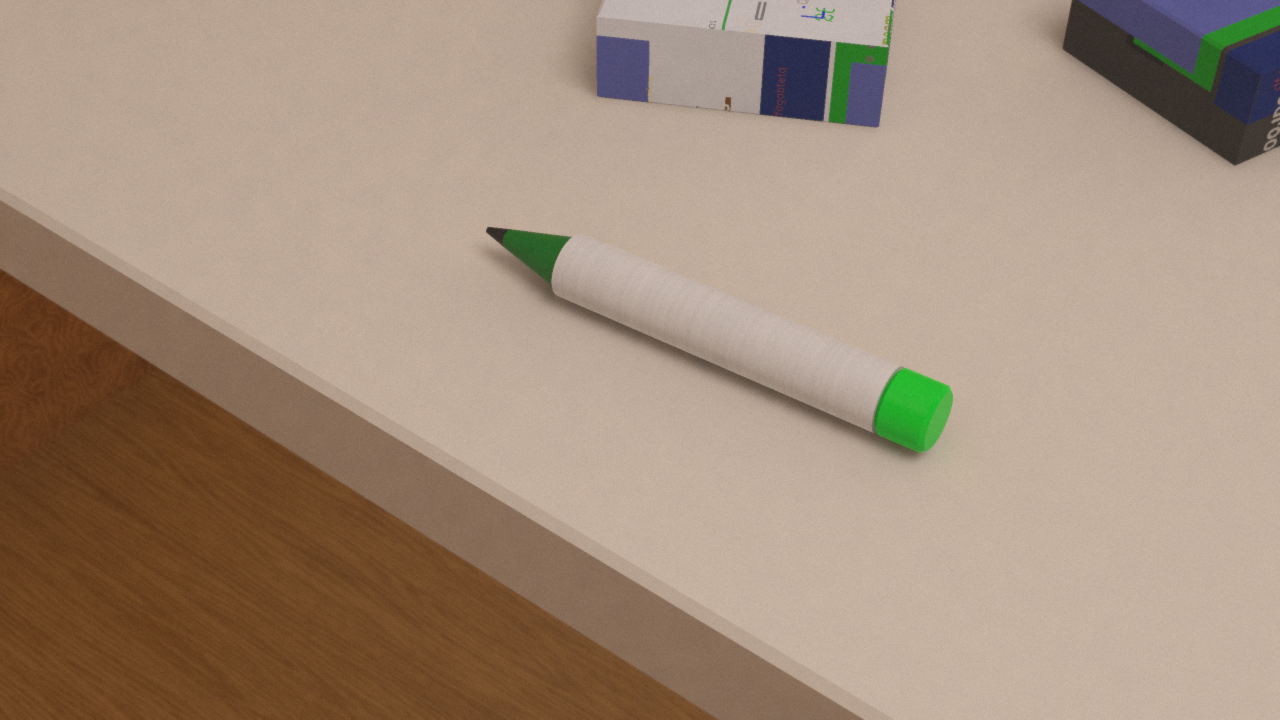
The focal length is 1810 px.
closer: the point at (1013, 566) or the point at (18, 194): the point at (1013, 566)
the marker seen at (738, 336) distance to camera: 15.1 inches
the point at (1092, 4) camera depth: 18.7 inches
depth to the point at (889, 378): 14.6 inches
the point at (907, 415) compared to the point at (668, 186), nearer: the point at (907, 415)
the point at (1013, 566) / the marker seen at (738, 336) distance: 3.0 inches
the point at (541, 277) z distance from camera: 16.1 inches
